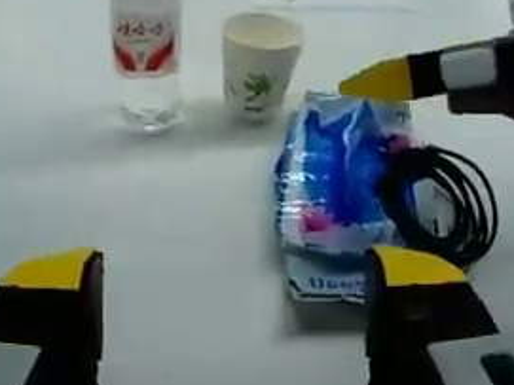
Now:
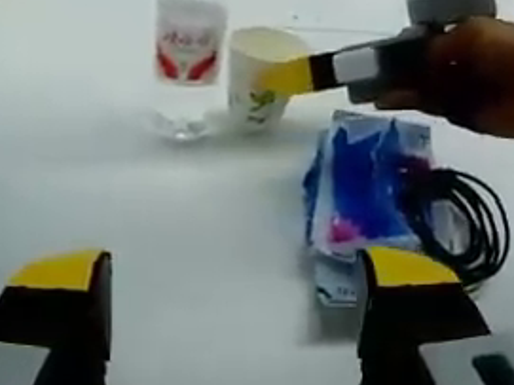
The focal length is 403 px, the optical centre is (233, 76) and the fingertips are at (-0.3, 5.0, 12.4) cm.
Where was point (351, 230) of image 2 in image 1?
[324, 218]
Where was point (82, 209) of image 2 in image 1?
[60, 208]
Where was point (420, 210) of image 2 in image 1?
[400, 192]
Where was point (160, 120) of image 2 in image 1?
[127, 114]
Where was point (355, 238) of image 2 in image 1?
[329, 226]
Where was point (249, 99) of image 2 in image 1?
[243, 89]
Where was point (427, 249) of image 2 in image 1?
[407, 234]
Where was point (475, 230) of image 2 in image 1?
[460, 209]
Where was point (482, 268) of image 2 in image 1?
[471, 249]
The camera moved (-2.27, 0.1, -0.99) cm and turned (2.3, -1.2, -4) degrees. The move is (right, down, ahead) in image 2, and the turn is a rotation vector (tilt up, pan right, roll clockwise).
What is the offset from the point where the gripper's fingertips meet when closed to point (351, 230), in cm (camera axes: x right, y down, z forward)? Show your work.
In image 1: (324, 218)
Lens distortion: too large to triangulate
Estimated depth ≈ 25.6 cm
Right of the camera ≈ 8.2 cm
Down from the camera ≈ 10.7 cm
Offset = (right, down, depth) - fingertips = (8.2, 10.7, 25.6) - (-0.3, 5.0, 12.4) = (8.5, 5.7, 13.2) cm
Between the fingers? no
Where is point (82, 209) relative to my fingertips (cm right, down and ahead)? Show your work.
In image 1: (60, 208)
Lens distortion: too large to triangulate
Estimated depth ≈ 26.9 cm
Right of the camera ≈ -11.1 cm
Down from the camera ≈ 9.8 cm
Offset = (right, down, depth) - fingertips = (-11.1, 9.8, 26.9) - (-0.3, 5.0, 12.4) = (-10.8, 4.8, 14.5) cm
Between the fingers? no
